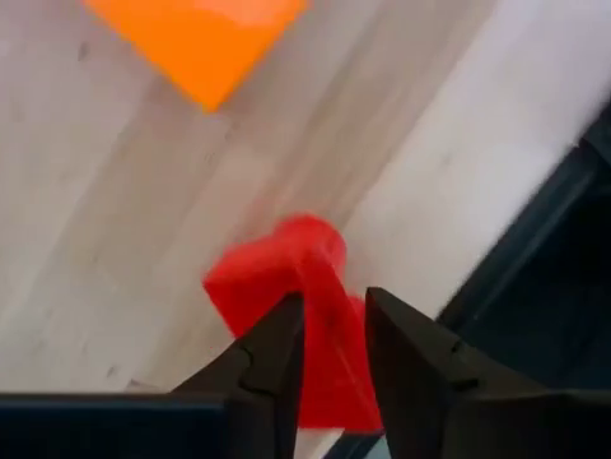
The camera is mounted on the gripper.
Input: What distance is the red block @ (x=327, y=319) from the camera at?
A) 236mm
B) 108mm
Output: B
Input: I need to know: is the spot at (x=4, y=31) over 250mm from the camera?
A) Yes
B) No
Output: B
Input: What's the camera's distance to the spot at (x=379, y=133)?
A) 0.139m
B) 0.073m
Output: A
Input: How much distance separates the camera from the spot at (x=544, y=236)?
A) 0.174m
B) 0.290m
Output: A
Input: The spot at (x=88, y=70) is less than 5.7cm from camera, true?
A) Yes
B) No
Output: B
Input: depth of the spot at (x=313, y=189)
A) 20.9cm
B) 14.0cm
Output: B
